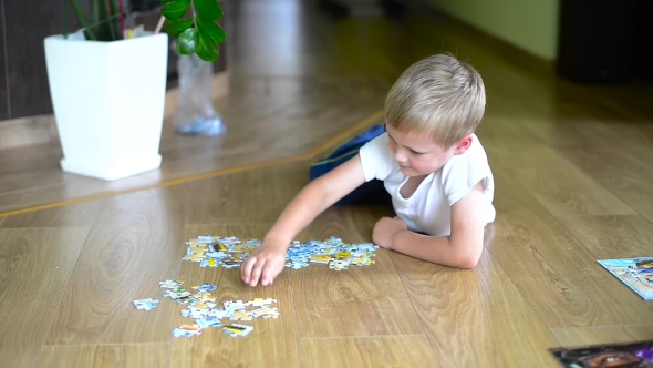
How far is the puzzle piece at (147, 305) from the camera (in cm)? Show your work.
Edge pixels: (133, 304), (159, 301)
True size ~ 5.5 cm
Size in the image = sqrt((159 - 133)**2 + (304 - 301)**2) = 26 px
Focal length ~ 800 px
Depth = focal length * true size / size in the image = 800 * 5.5 / 26 = 169.2 cm
